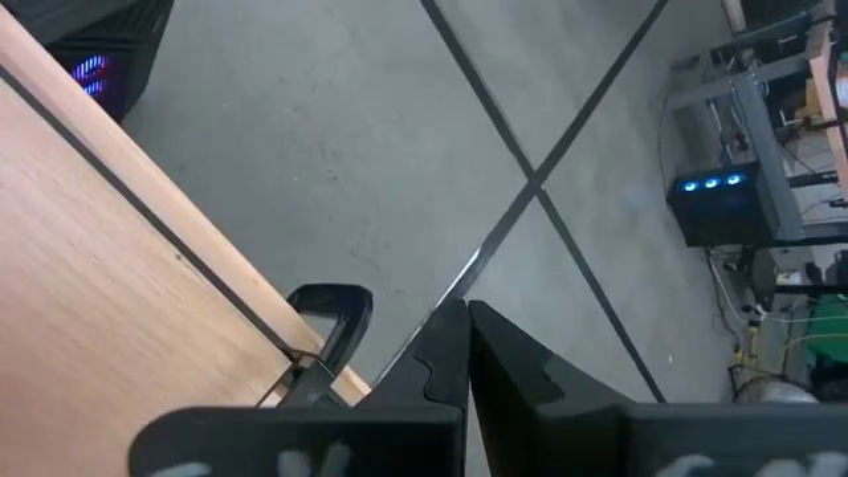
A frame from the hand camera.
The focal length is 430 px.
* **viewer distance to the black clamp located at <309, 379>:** 15.7 cm.
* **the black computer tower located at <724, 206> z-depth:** 261.3 cm.
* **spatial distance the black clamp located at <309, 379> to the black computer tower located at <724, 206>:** 309.5 cm.
